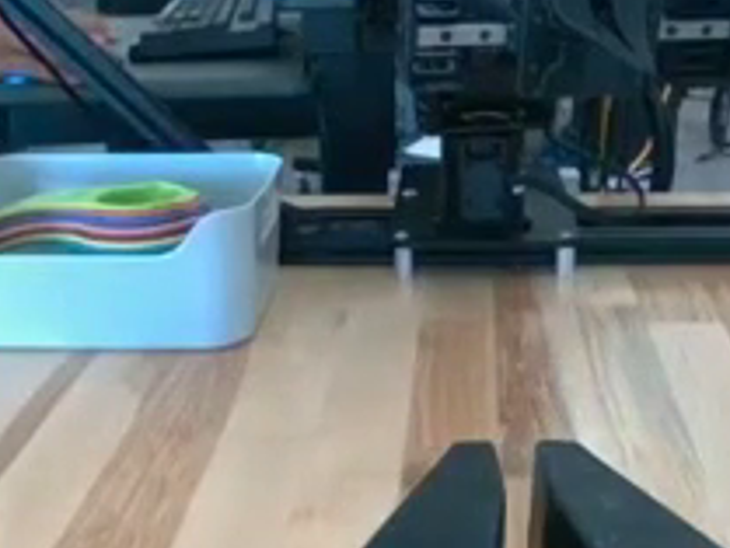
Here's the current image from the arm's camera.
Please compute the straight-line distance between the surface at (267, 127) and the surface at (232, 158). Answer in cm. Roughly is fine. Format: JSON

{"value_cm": 43}

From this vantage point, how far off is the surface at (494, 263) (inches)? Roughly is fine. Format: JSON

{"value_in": 30}

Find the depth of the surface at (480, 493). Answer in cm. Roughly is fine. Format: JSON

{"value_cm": 9}

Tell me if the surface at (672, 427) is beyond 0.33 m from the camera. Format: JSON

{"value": true}

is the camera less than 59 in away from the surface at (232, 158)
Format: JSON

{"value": true}

